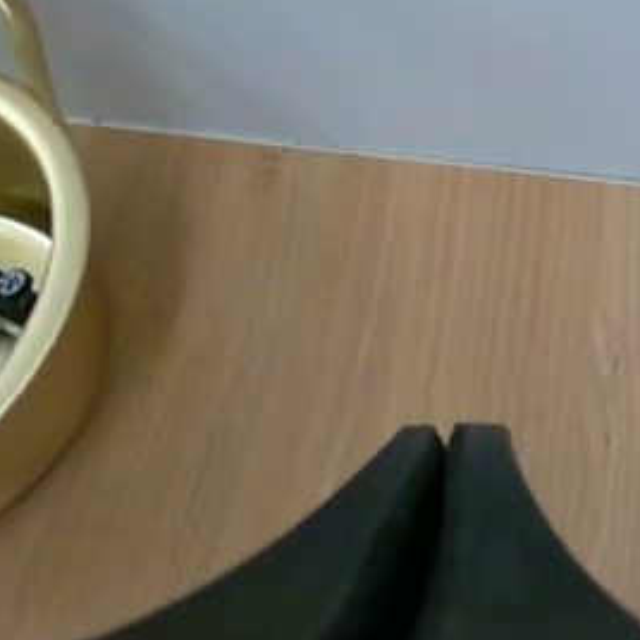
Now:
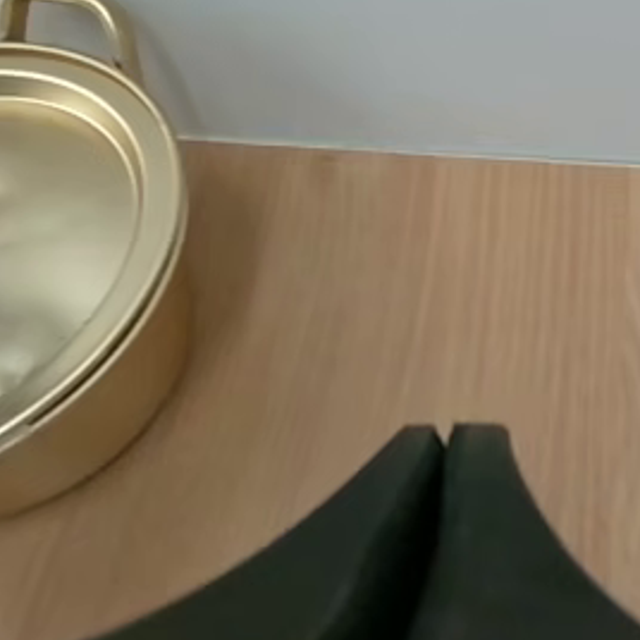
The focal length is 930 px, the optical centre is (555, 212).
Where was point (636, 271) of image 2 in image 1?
[603, 305]
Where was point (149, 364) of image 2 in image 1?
[50, 406]
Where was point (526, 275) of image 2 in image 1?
[482, 305]
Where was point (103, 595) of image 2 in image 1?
out of view
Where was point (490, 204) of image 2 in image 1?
[448, 218]
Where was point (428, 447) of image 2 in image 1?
on the gripper
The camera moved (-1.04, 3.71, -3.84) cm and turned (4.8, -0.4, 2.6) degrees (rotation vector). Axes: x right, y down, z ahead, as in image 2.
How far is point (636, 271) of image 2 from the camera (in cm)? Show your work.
Match in image 1: (603, 305)
Lens distortion: small
With the camera's turn undone = (603, 305) rotated by (-4.8, 0.4, -2.6) degrees = (616, 382)
Disparity in y = 382 - 271 = 111 px
Pixels from centre = 382 - 212 = 170 px
Depth = (focal length × move down - pixels from centre × move ahead) / disparity = (930 × 3.71 - 170 × (-3.84)) / 111 = (3450.3 - (-652.8)) / 111 = 4103.1 / 111 = 37.0 cm
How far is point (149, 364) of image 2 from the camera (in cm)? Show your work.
Match in image 1: (50, 406)
Lens distortion: small
With the camera's turn undone = (50, 406) rotated by (-4.8, 0.4, -2.6) degrees = (58, 511)
Disparity in y = 511 - 364 = 147 px
Pixels from centre = 511 - 212 = 299 px
Depth = (focal length × move down - pixels from centre × move ahead) / disparity = (930 × 3.71 - 299 × (-3.84)) / 147 = (3450.3 - (-1148.16)) / 147 = 4598.46 / 147 = 31.3 cm
